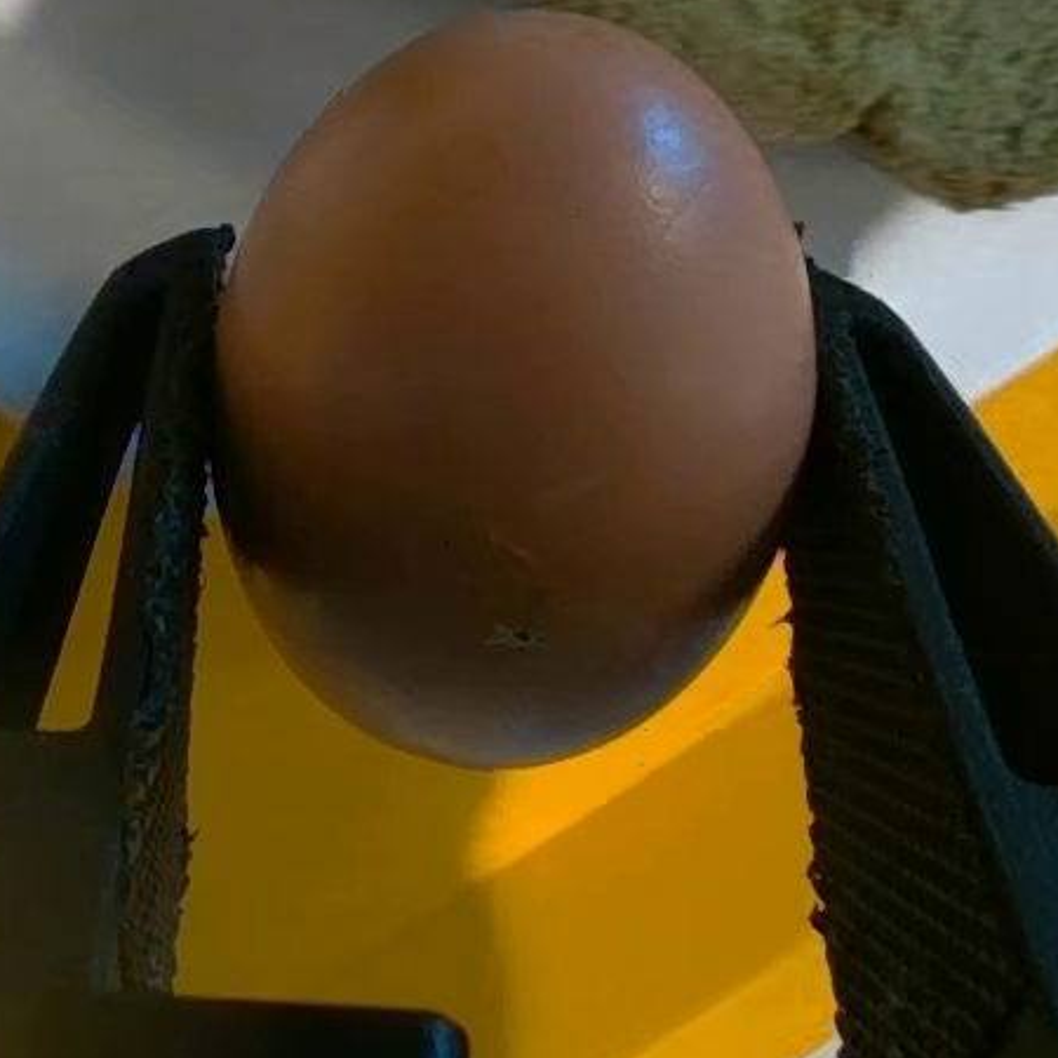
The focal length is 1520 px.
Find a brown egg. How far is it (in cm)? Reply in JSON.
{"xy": [516, 309], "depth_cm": 9.3}
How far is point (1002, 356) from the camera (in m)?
0.171
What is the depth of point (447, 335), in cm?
9.4
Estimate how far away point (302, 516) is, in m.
0.102
